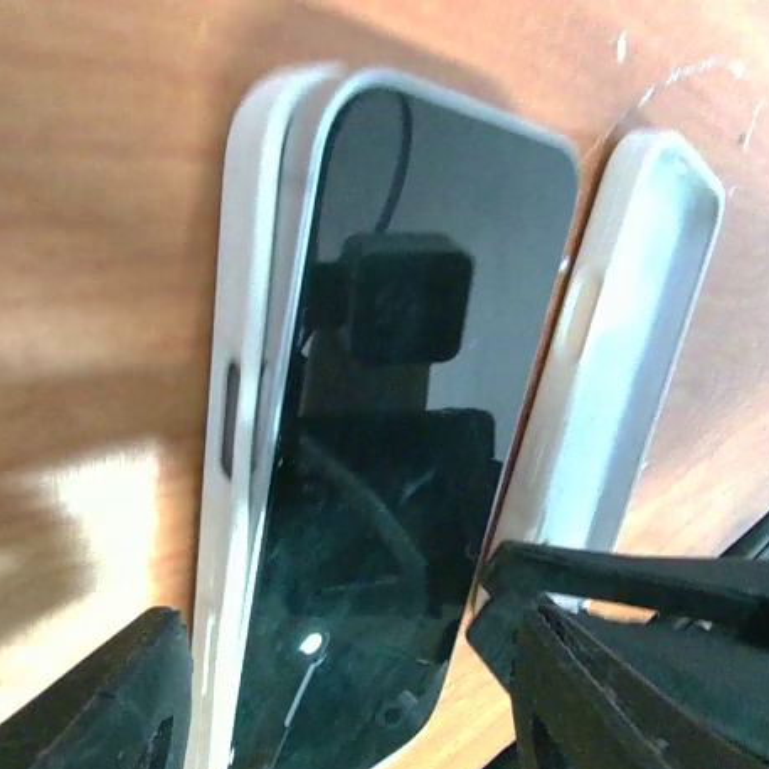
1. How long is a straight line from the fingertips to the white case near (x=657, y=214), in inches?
Around 6.8 in
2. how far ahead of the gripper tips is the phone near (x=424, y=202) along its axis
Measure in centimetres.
Around 3.6 cm
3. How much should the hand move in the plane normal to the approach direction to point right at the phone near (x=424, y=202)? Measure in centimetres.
Right by 1.1 cm, up by 5.7 cm
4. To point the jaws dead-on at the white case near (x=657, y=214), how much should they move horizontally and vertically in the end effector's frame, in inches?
Right by 3.7 in, up by 1.6 in
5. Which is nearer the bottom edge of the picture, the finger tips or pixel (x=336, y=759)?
Pixel (x=336, y=759)
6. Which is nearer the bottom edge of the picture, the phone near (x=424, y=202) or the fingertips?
The fingertips
